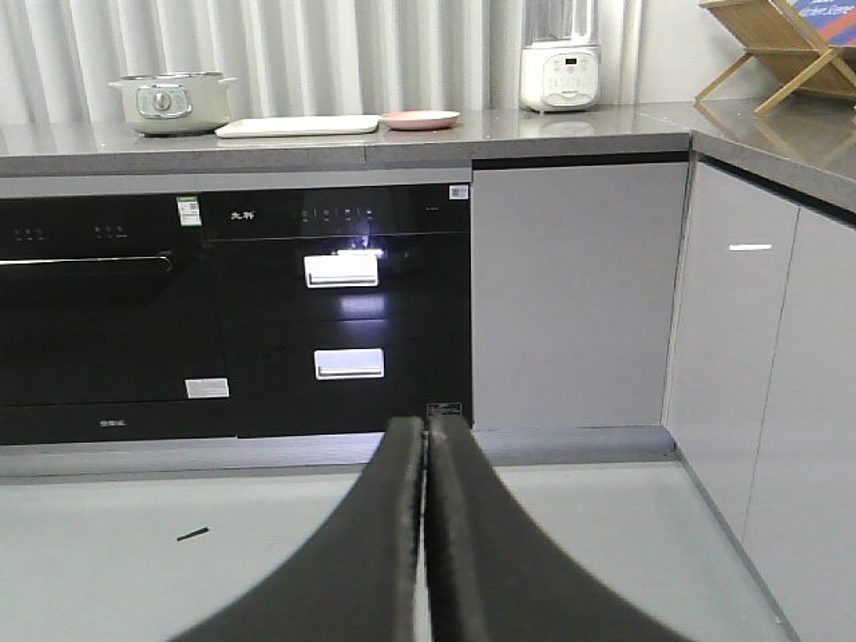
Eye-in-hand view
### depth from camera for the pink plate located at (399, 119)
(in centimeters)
Approximately 160.7 centimeters.

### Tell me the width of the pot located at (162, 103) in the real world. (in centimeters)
About 13.3 centimeters.

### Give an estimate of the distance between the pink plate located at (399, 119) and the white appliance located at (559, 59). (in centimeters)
Looks like 45.8 centimeters.

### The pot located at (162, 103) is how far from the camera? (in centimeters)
The pot located at (162, 103) sits about 152.0 centimeters away.

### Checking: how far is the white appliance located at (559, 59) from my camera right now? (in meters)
About 1.714 meters.

